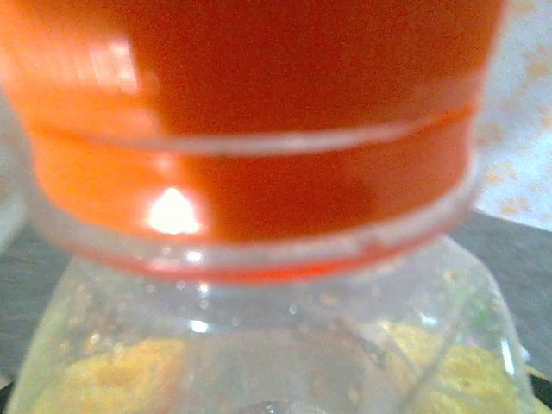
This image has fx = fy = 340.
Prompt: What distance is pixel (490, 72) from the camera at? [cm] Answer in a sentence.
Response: It's roughly 46.0 centimeters from the lens.

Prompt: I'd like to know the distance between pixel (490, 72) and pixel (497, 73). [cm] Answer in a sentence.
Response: It comes to 0.9 centimeters.

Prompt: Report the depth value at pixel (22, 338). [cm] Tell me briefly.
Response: About 39.7 centimeters from the camera.

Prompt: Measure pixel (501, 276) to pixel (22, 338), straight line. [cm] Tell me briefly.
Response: Straight line: 70.6 centimeters.

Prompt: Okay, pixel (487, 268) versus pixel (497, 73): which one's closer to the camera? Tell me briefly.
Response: pixel (497, 73)

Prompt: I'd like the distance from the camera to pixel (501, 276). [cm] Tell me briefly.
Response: Around 56.9 centimeters.

